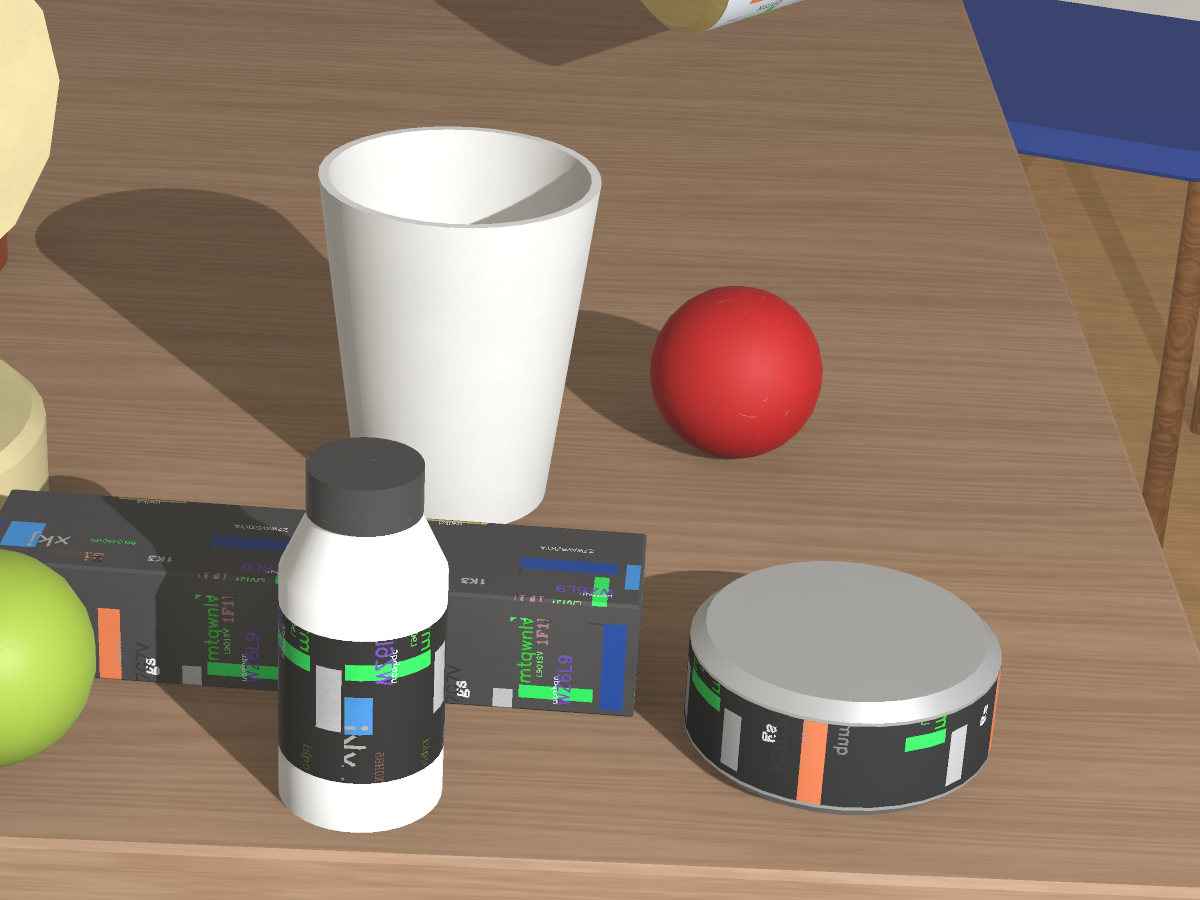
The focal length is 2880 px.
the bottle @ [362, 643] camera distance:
28.4 in
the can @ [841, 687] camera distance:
29.7 in
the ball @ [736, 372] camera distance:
36.1 in
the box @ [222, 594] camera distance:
31.2 in
